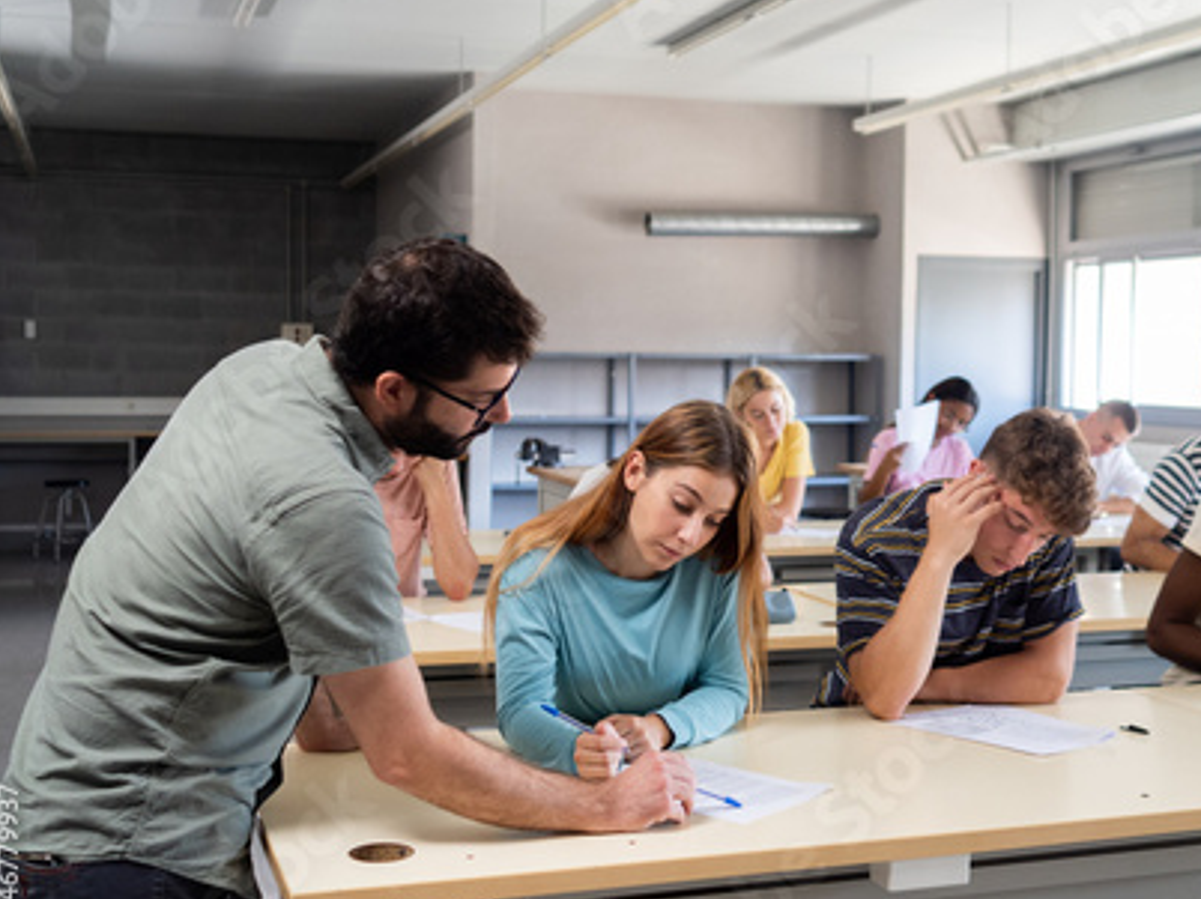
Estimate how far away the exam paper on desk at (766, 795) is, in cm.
204.5
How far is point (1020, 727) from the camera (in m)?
2.45
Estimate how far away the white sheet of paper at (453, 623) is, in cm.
358.4
